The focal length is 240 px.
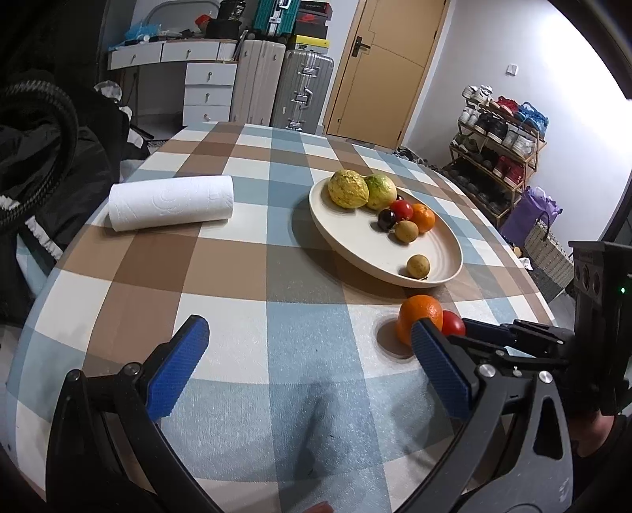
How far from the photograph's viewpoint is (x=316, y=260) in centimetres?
26.7

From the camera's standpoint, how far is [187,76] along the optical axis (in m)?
1.350

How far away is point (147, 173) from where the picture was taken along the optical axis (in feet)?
1.009

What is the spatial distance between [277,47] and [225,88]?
0.513 metres

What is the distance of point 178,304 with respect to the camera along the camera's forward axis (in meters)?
0.182

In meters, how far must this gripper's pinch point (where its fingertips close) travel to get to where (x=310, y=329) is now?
0.078

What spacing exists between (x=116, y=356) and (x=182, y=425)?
7.4 cm

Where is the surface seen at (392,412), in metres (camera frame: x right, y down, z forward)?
(0.067, 0.132, 0.156)

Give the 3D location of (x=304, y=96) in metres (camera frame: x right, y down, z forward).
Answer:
(-0.040, -1.202, 1.651)

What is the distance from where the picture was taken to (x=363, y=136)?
260.3cm

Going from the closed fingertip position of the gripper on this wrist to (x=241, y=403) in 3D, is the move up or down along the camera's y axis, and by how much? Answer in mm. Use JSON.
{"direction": "down", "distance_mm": 73}

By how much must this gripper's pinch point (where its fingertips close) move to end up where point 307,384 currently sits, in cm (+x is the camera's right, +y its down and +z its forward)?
(-0.1, 6.8, 3.3)

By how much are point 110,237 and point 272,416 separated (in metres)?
0.243

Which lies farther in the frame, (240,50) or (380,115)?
(380,115)

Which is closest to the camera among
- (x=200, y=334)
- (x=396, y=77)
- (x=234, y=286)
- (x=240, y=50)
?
(x=200, y=334)

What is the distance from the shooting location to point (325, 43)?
1.430m

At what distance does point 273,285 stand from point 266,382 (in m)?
0.094

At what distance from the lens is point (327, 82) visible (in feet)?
5.199

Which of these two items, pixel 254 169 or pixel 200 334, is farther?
pixel 254 169

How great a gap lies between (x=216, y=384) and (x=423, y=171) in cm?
74.3

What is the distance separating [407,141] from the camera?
2.732 meters

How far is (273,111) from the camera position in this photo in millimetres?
1722

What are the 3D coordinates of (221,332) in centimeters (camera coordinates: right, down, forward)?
(-7.1, 6.7, 17.8)

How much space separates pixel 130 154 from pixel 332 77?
2199mm

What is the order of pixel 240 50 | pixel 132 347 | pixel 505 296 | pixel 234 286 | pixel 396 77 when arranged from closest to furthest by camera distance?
pixel 132 347, pixel 234 286, pixel 505 296, pixel 240 50, pixel 396 77

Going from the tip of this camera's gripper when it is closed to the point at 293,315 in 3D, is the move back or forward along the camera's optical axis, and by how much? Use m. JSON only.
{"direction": "forward", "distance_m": 0.077}
